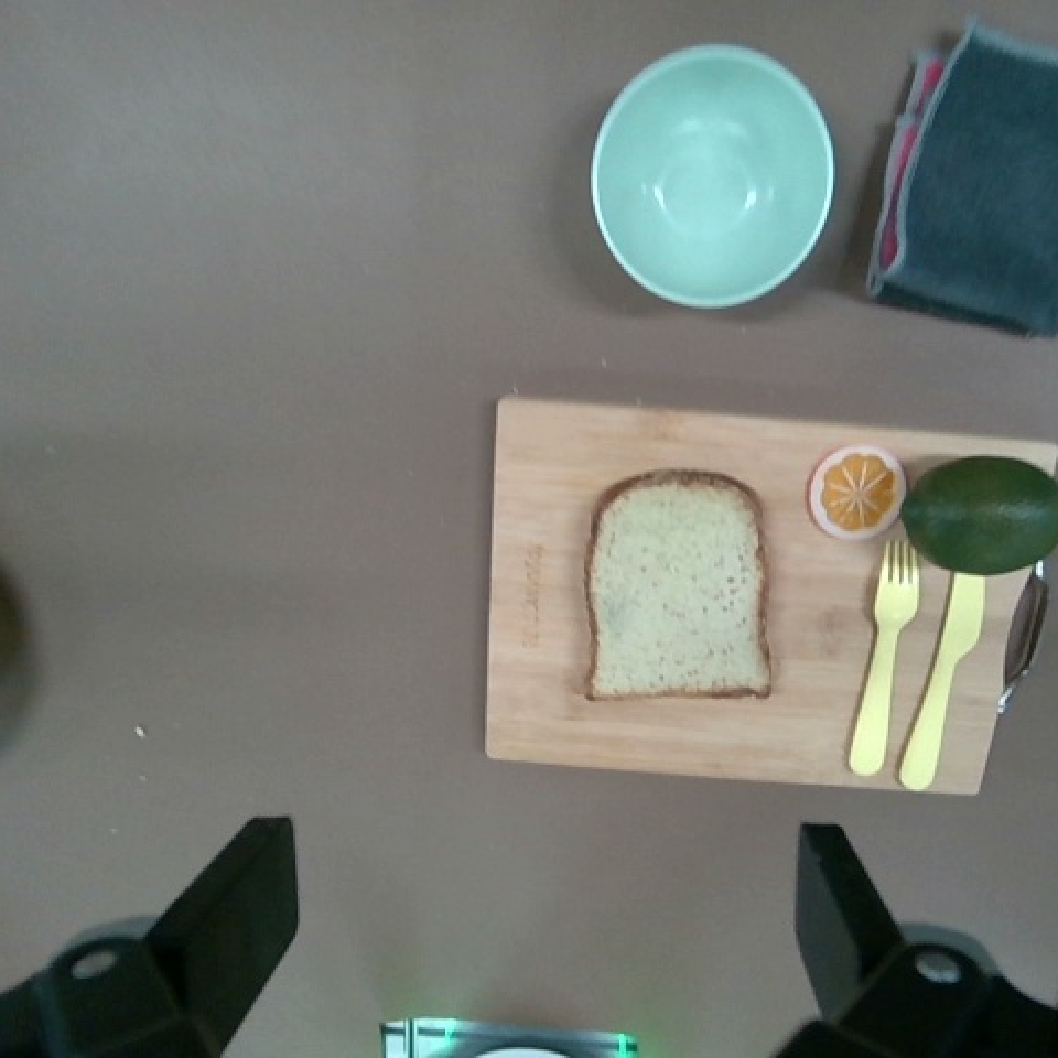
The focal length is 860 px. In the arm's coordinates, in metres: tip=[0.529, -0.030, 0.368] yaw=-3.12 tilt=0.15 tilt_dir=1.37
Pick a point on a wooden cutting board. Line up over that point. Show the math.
Wooden cutting board: at (565, 452)
Where the gripper would land: (607, 476)
Error right in the image ≈ -0.024 m
Error up in the image ≈ 0.015 m
Image right, in the arm's axes = (cos(yaw), sin(yaw)) = (cos(-3.12), sin(-3.12)) = (-1.000, -0.022)
Image up, in the arm's axes = (-sin(yaw), cos(yaw)) = (0.022, -1.000)
Move = error right × image right + error up × image up = -0.024 × (-1.000, -0.022) + 0.015 × (0.022, -1.000) = (0.024, -0.014) m
Target = tip + move = (0.529, -0.030) + (0.024, -0.014) = (0.553, -0.044) m
Distance to move = √(0.024² + (-0.014)²) = 0.028 m
Lined up before the move (within 0.02 m)? 0.028 ≥ 0.02, so no
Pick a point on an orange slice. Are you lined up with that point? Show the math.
Orange slice: at (858, 483)
Where the gripper would land: (607, 476)
Error right in the image ≈ 0.148 m
Error up in the image ≈ -0.003 m
Image right, in the arm's axes = (cos(yaw), sin(yaw)) = (cos(-3.12), sin(-3.12)) = (-1.000, -0.022)
Image up, in the arm's axes = (-sin(yaw), cos(yaw)) = (0.022, -1.000)
Move = error right × image right + error up × image up = 0.148 × (-1.000, -0.022) + (-0.003) × (0.022, -1.000) = (-0.148, 0.000) m
Target = tip + move = (0.529, -0.030) + (-0.148, 0.000) = (0.381, -0.030) m
Distance to move = √((-0.148)² + 0.000²) = 0.148 m
Lined up (within 0.02 m)? 0.148 ≥ 0.02, so no
